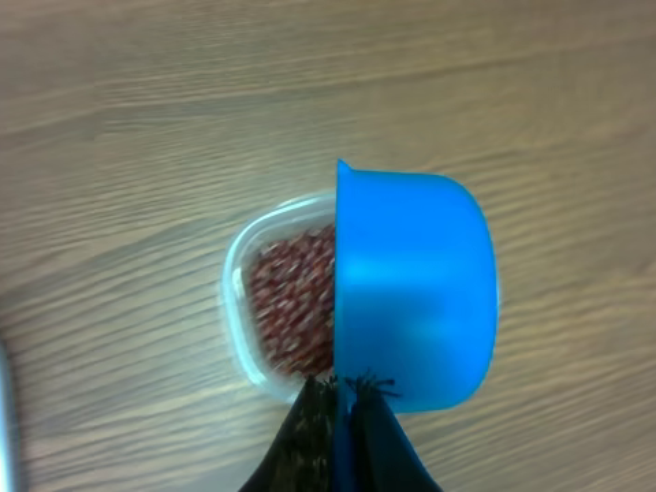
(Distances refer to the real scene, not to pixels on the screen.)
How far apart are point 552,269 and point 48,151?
0.396 meters

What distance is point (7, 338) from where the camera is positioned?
30.8 centimetres

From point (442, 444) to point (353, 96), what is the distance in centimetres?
27.7

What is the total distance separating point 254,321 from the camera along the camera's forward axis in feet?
0.913

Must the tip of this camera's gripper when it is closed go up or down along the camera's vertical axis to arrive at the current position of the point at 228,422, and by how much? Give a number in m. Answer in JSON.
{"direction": "down", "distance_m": 0.087}

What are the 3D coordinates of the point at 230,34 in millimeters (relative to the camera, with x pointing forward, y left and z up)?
(366, 79, 173)

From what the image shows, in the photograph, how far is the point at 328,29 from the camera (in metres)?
0.374

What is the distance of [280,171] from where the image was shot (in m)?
0.346

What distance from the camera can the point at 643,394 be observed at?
33.1 cm

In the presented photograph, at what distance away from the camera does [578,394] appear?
0.328 metres

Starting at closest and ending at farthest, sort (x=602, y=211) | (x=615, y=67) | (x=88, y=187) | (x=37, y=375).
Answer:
(x=37, y=375)
(x=88, y=187)
(x=602, y=211)
(x=615, y=67)

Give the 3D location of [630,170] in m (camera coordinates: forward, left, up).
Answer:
(0.369, -0.264, 0.066)

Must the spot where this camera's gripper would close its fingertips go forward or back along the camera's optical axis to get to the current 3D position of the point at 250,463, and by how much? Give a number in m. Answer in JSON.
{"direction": "forward", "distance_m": 0.208}

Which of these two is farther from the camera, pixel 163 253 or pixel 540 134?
pixel 540 134

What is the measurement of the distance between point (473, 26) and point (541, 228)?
0.191m

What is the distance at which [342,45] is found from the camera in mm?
372

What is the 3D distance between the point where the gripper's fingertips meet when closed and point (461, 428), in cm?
25.9

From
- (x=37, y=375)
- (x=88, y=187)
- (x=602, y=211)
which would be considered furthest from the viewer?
(x=602, y=211)

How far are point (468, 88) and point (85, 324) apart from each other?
349mm

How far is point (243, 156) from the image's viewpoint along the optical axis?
34.6 centimetres

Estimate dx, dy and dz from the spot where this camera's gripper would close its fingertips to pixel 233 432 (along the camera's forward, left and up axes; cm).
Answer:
(21.1, 6.9, -9.3)

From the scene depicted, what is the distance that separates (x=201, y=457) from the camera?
30.2cm

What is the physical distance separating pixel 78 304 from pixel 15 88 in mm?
173

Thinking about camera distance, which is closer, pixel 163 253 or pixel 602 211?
pixel 163 253

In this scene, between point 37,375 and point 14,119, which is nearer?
point 37,375

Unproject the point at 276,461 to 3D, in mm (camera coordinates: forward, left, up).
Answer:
(62, 7, -30)

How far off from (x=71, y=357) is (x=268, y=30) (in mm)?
289
